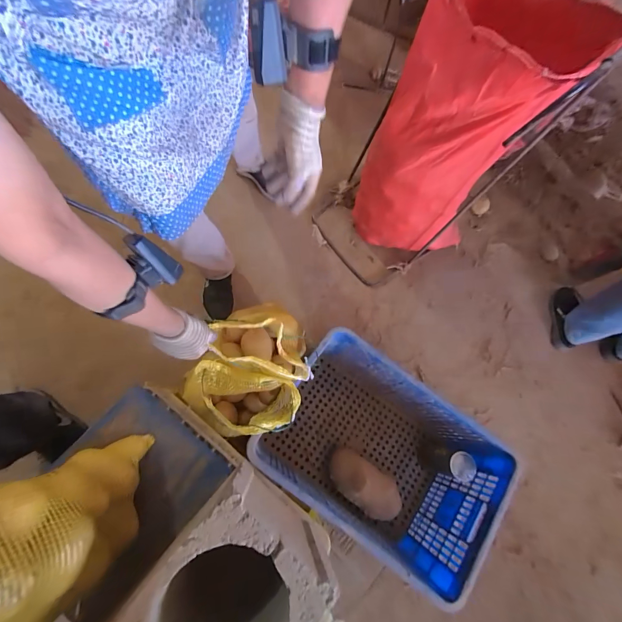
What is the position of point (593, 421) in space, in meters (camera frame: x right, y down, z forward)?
(0.897, 0.354, 1.003)

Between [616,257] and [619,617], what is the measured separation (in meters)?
1.117

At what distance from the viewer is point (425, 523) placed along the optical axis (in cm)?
78.8

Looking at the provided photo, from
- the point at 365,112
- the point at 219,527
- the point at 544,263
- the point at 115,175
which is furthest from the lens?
the point at 365,112

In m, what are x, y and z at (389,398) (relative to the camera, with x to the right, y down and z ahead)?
(0.239, 0.268, 0.961)

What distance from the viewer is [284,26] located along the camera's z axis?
1.149ft

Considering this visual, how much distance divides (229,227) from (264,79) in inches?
28.57

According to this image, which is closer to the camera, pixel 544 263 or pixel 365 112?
pixel 544 263

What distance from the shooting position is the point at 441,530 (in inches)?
28.37

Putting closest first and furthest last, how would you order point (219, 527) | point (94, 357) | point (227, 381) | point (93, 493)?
point (219, 527) < point (93, 493) < point (227, 381) < point (94, 357)

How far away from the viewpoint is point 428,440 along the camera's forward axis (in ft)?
3.040

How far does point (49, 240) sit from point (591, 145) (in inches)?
76.37

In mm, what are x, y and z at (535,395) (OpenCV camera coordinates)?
(722, 277, 1020)

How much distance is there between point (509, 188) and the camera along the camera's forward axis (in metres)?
1.290

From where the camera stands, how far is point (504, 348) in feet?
3.473

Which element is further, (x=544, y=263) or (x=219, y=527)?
(x=544, y=263)

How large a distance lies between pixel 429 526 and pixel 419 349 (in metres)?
0.486

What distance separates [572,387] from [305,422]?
2.889 ft

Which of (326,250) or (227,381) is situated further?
(326,250)

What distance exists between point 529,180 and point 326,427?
1.252m

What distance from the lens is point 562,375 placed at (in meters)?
1.055

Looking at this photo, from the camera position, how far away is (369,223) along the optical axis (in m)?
1.023

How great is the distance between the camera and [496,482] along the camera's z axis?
2.269ft
